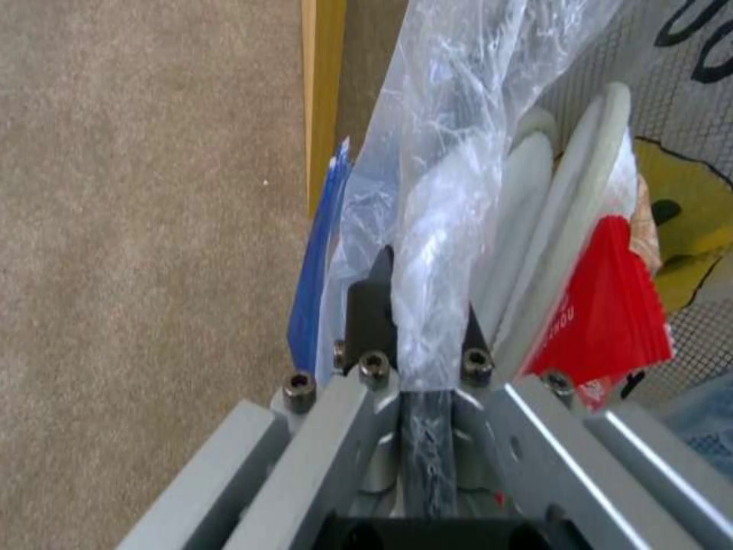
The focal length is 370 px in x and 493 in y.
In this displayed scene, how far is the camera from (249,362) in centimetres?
43.1

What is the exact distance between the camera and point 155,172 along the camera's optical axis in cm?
50.0

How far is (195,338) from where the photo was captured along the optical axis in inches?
16.98

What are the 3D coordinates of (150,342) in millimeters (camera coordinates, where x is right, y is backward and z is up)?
(-245, -422, -56)

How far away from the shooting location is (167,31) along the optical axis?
1.944 ft

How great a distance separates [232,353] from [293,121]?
0.282 meters

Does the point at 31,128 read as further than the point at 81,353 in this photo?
Yes

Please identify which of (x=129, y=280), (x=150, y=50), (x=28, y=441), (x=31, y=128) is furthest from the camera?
(x=150, y=50)

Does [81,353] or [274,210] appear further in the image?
[274,210]

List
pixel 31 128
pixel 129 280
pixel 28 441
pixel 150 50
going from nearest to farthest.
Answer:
pixel 28 441 < pixel 129 280 < pixel 31 128 < pixel 150 50

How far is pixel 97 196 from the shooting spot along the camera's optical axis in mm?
478

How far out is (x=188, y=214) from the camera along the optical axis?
48.5 cm

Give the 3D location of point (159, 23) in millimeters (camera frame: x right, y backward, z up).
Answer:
(-331, -595, 307)

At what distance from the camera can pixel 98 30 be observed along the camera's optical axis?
0.577 meters

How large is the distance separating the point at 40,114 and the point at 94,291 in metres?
0.240

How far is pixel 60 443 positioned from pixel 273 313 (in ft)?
0.766

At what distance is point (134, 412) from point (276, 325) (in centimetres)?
16.4

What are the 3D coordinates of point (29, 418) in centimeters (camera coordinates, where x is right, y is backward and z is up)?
(-34.6, -38.0, -10.9)

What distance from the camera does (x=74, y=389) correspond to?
15.51 inches

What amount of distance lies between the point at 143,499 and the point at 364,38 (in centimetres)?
60.4

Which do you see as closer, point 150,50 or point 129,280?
point 129,280

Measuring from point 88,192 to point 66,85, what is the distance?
0.157m

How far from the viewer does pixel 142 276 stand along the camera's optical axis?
0.448 m
